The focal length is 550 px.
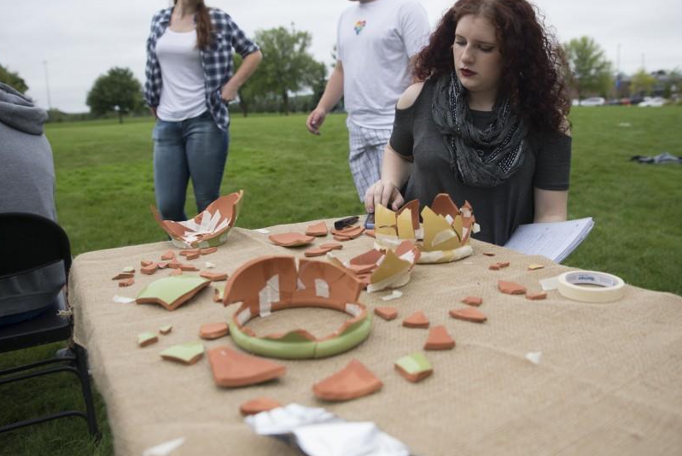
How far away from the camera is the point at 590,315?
1158mm

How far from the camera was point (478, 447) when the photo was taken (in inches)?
29.3

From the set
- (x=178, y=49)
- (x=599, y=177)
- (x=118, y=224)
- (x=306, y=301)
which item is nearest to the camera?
(x=306, y=301)

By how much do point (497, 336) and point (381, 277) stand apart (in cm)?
36

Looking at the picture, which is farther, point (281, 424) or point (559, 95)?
point (559, 95)

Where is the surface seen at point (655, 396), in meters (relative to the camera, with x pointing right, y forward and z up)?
(0.49, 0.85, -0.26)

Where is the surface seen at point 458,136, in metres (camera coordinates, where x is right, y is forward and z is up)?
(0.46, 2.12, 0.36)

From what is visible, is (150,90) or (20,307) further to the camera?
(150,90)

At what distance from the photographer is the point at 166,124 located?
3.60 metres

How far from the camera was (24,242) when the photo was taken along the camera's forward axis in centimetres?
208

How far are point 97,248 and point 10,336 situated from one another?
3.68m

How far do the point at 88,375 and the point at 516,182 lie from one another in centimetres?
192

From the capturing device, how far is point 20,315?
230 cm

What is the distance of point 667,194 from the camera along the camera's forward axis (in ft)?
24.9

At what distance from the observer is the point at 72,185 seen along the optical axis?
9765 millimetres

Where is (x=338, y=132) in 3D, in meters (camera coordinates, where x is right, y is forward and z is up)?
(-0.07, 17.11, 2.99)

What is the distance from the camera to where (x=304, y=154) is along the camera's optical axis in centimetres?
1253

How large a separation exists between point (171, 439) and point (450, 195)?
5.38ft

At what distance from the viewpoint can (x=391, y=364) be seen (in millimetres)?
991

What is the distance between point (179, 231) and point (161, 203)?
1750 millimetres

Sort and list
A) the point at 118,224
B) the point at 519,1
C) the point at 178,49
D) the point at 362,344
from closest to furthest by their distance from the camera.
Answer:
the point at 362,344 → the point at 519,1 → the point at 178,49 → the point at 118,224

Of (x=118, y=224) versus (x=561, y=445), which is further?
(x=118, y=224)

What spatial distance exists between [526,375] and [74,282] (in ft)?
4.56
